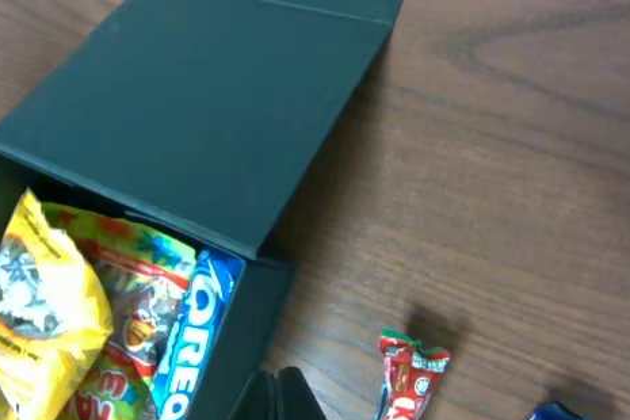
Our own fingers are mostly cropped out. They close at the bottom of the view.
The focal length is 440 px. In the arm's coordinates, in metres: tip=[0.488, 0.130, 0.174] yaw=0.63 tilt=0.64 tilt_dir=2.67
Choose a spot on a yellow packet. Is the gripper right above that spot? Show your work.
Yellow packet: pixel (49, 327)
Where the gripper would land: (367, 337)
Gap right in the picture ~ -0.197 m
Gap up in the picture ~ 0.004 m
Picture right, in the arm's axes = (cos(yaw), sin(yaw)) = (cos(0.63), sin(0.63)) = (0.808, 0.589)
Picture up, in the arm's axes = (-sin(yaw), cos(yaw)) = (-0.589, 0.808)
Move = gap right * picture right + gap up * picture up = -0.197 * (0.808, 0.589) + 0.004 * (-0.589, 0.808) = (-0.162, -0.113) m
Target = tip + move = (0.488, 0.130) + (-0.162, -0.113) = (0.326, 0.017) m
Length of the move = sqrt((-0.162)**2 + (-0.113)**2) = 0.198 m
Lined up (within 0.02 m)? 0.198 >= 0.02, so no
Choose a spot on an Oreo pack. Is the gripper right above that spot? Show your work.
Oreo pack: pixel (217, 268)
Where the gripper would land: (367, 337)
Gap right in the picture ~ -0.083 m
Gap up in the picture ~ 0.041 m
Picture right, in the arm's axes = (cos(yaw), sin(yaw)) = (cos(0.63), sin(0.63)) = (0.808, 0.589)
Picture up, in the arm's axes = (-sin(yaw), cos(yaw)) = (-0.589, 0.808)
Move = gap right * picture right + gap up * picture up = -0.083 * (0.808, 0.589) + 0.041 * (-0.589, 0.808) = (-0.091, -0.016) m
Target = tip + move = (0.488, 0.130) + (-0.091, -0.016) = (0.397, 0.114) m
Length of the move = sqrt((-0.091)**2 + (-0.016)**2) = 0.092 m
Lined up (within 0.02 m)? 0.092 >= 0.02, so no
